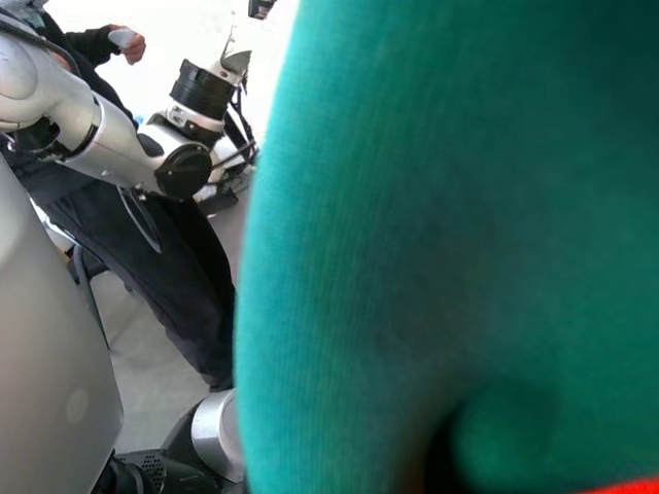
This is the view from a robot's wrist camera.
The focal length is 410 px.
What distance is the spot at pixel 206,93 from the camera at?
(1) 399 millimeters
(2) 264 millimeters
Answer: (1) 399 millimeters
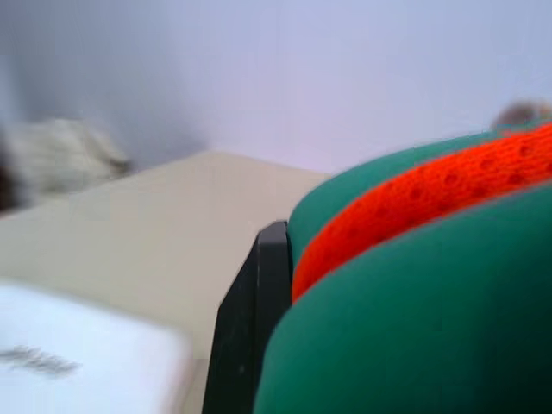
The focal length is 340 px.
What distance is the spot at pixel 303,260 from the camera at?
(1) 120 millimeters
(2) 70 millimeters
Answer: (2) 70 millimeters
